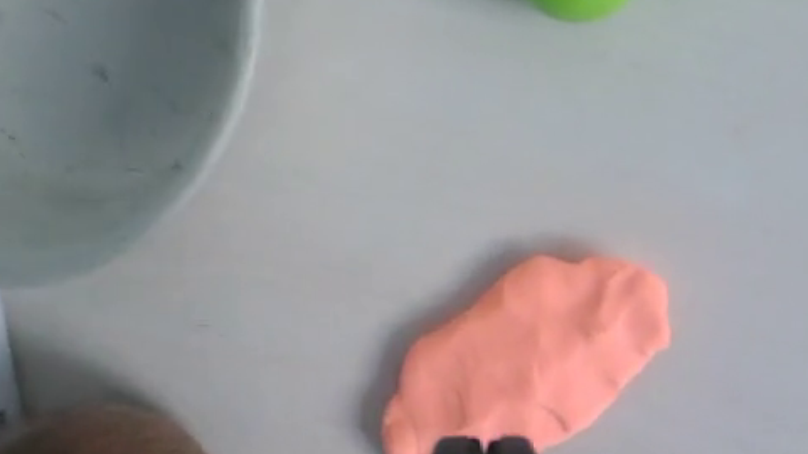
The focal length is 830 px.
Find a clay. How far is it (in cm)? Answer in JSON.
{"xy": [531, 364], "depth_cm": 21.0}
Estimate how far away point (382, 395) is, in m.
0.230
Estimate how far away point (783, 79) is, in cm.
20.1
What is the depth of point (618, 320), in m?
0.205
